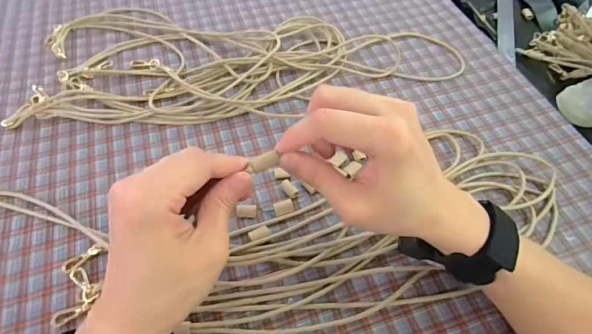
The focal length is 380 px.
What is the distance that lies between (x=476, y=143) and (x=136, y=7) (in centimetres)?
55.3

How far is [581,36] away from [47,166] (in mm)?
791

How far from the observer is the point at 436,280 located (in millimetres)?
354

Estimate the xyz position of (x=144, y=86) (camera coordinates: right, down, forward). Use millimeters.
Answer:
(-204, -108, 505)

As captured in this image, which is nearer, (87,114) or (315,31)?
(87,114)

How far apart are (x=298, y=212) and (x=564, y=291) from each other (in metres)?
0.232

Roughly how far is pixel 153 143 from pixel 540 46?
0.609m

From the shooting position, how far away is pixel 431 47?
0.551m

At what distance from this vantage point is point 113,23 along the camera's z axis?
0.582m

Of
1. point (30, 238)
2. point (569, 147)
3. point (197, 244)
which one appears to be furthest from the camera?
point (569, 147)

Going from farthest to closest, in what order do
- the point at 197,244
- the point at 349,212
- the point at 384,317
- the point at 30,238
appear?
the point at 30,238, the point at 384,317, the point at 349,212, the point at 197,244

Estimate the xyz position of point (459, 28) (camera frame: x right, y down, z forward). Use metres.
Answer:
(0.251, -0.213, 0.577)

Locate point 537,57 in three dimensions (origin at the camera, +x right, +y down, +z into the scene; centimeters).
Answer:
(37.1, -16.8, 57.6)

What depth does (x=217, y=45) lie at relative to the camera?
21.87 inches

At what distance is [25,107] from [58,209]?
0.167 meters

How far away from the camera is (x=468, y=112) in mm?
479

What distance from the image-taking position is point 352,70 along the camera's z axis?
0.520 metres

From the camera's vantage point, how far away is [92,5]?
1.992ft

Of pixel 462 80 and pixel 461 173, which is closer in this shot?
pixel 461 173

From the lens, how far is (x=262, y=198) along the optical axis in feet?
1.331

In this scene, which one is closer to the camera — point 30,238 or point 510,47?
point 30,238

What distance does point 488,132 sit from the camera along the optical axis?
1.511ft

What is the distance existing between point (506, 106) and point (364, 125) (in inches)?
13.45
